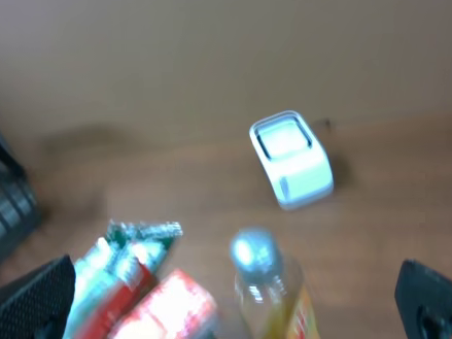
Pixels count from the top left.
**Question:** Advance the TCP 20 cm along its approach direction: would it remain short of the package located at (x=173, y=314)?
A) Yes
B) No
**Answer:** B

**Question:** Break down the path from the hand to the yellow bottle into its three gripper-frame parts.
A) 2.4 cm to the right / 10.4 cm up / 8.9 cm forward
B) 2.4 cm to the left / 10.4 cm down / 8.9 cm forward
C) 2.4 cm to the left / 10.4 cm up / 8.9 cm forward
D) 2.4 cm to the right / 10.4 cm down / 8.9 cm forward
**Answer:** D

**Question:** Lateral shift needed to align the end effector with the package located at (x=173, y=314)?
A) 4.8 cm to the left
B) 4.8 cm to the right
**Answer:** A

**Question:** in my own camera frame should I move up or down so I'm pointing straight at the package located at (x=173, y=314)
A) up
B) down
**Answer:** B

